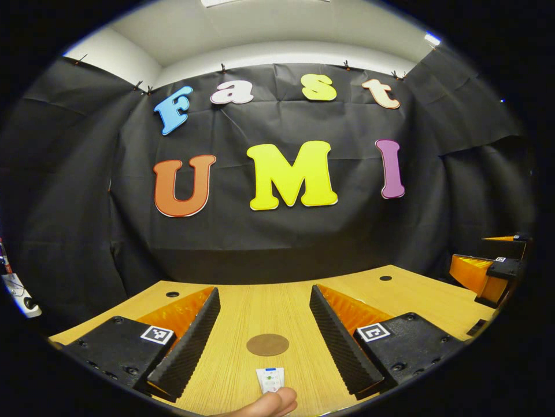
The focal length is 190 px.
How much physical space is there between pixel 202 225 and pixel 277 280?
15.06 inches

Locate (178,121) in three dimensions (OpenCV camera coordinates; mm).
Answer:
(-470, -487, 711)

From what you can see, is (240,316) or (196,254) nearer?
(240,316)

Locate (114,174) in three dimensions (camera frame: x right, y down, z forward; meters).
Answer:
(-0.737, -0.188, 0.587)

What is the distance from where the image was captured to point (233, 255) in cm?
67.1

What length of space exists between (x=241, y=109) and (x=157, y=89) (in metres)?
0.626

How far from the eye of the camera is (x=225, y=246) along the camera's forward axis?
2.204 ft

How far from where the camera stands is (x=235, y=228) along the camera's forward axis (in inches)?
26.84

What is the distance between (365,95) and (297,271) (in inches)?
42.06

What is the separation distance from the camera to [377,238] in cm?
72.2

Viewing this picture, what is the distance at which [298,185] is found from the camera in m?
0.704

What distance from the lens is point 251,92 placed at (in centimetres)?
74.1

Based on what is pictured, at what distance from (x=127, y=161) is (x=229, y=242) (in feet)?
2.077

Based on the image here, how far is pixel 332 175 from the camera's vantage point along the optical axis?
0.714 m

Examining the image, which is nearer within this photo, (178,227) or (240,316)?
(240,316)

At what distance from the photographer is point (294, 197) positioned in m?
0.702

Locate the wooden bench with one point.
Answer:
(420, 296)

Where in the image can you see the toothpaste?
(271, 379)

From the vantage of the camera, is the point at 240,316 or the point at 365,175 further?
the point at 365,175

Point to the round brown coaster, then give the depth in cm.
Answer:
(267, 344), 29.7 cm
